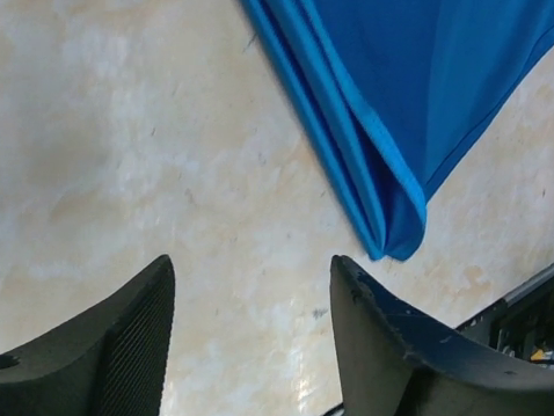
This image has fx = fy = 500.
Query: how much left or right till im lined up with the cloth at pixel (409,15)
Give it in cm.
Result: 8.0 right
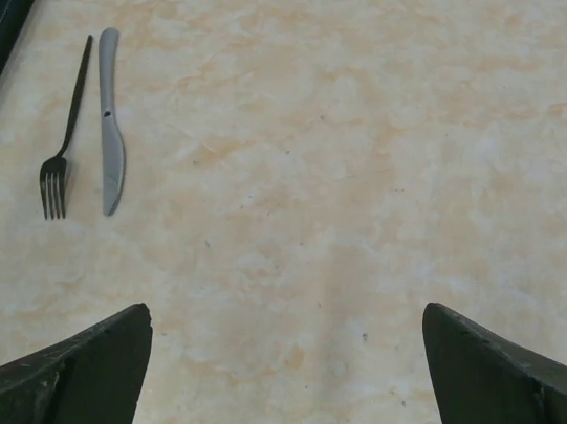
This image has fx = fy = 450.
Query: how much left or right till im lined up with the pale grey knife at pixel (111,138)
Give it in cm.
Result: 18.1 left
